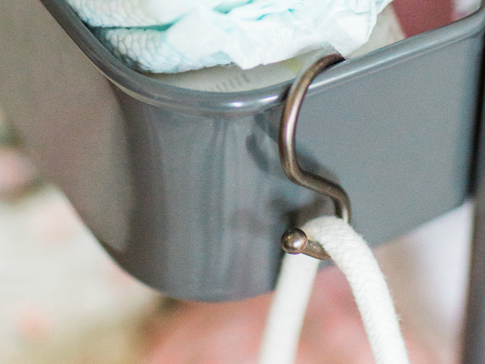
Q: Could you estimate how far the metal hook on cart located at (295, 166) is from the camera, in cm?
A: 43.7 centimetres.
Q: If you measured straight from the point at (384, 200) to the metal hook on cart located at (295, 166) with a ruler, what would you get, in cm?
A: 5.2 centimetres.
Q: which of the point at (81, 314) and the point at (157, 259) does the camera see from farther away
A: The point at (81, 314).
Q: Estimate the camera's range to the point at (384, 200). Report lengths in cm.
A: 47.8 centimetres.
Q: Can you tell how far the point at (232, 192) is from the camera, in cm?
A: 44.7 centimetres.
Q: How far is the point at (81, 314) from the point at (157, 259), in cm?
A: 31.4 centimetres.
